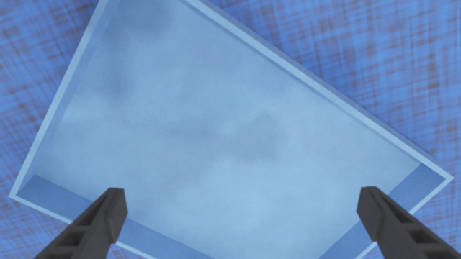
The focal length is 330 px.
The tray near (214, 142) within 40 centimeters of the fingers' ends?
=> Yes.
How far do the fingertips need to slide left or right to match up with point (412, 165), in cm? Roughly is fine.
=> Right by 16 centimeters.
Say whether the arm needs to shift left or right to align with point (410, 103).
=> Right.
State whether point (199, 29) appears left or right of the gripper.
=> Left.
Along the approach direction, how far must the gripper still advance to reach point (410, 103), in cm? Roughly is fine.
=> 14 centimeters.
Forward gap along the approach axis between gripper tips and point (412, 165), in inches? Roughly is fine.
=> 5 inches.
